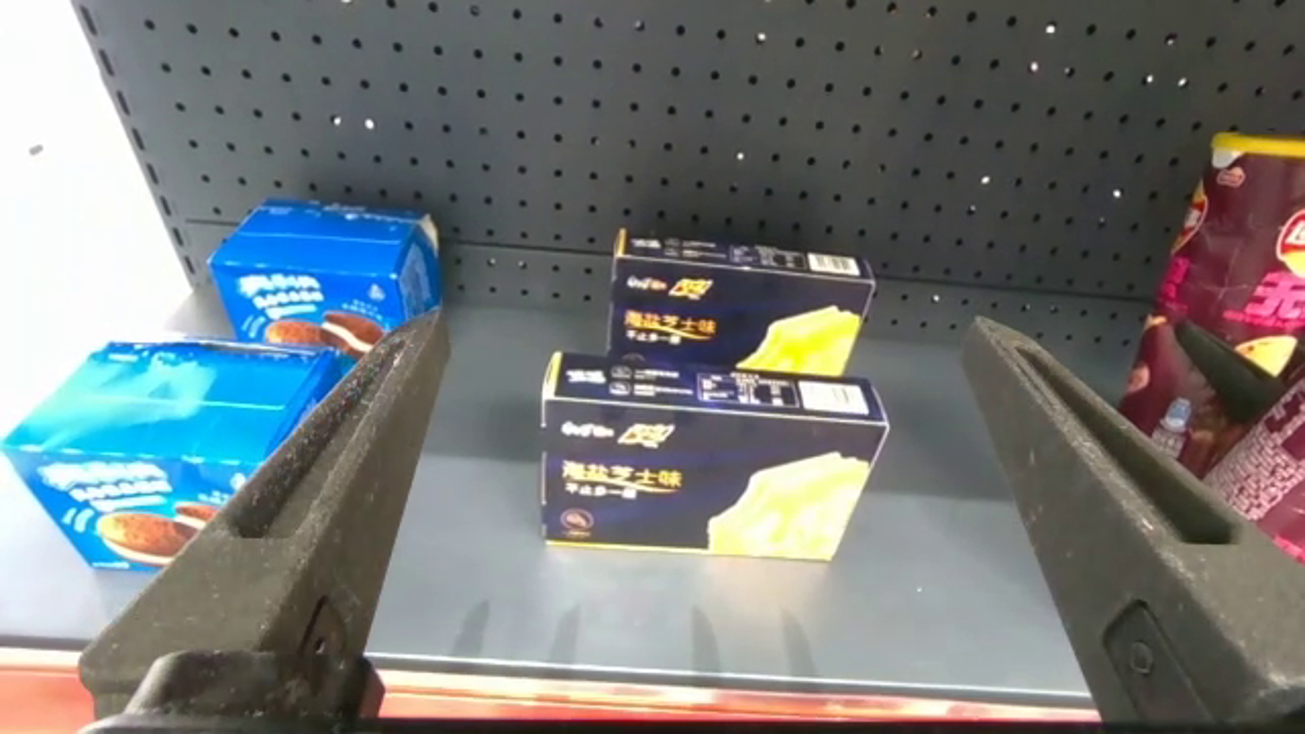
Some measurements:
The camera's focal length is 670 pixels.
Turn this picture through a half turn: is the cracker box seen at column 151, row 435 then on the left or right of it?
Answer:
right
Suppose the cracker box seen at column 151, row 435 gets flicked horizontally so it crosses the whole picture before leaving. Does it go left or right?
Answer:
right
